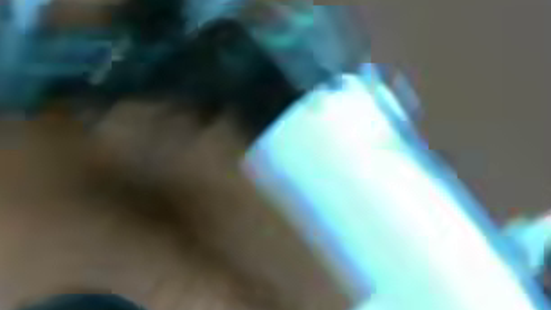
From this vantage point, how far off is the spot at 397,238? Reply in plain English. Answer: Maybe 27 centimeters.
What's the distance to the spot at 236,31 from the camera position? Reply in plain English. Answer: Depth: 29 centimeters.
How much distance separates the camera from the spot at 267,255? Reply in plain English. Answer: That's 90 centimeters.
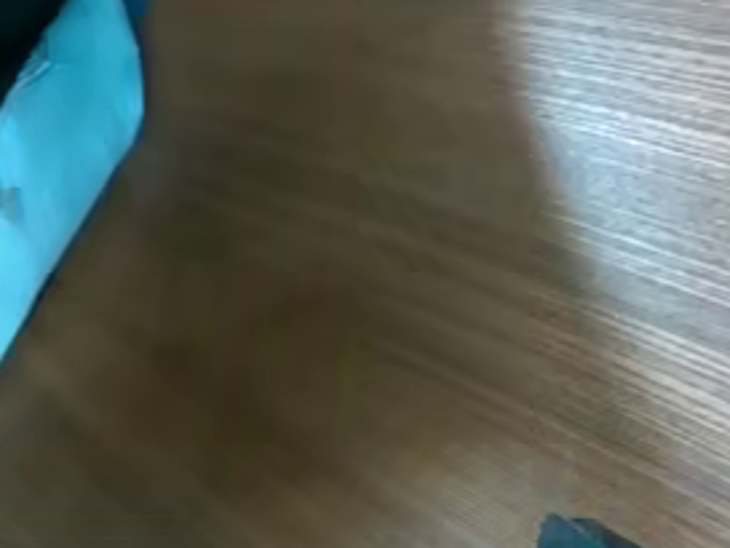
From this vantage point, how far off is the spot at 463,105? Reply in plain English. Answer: Maybe 36 centimeters.
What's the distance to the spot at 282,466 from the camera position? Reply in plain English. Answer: Depth: 36 centimeters.
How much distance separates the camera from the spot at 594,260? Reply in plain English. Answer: That's 32 centimeters.
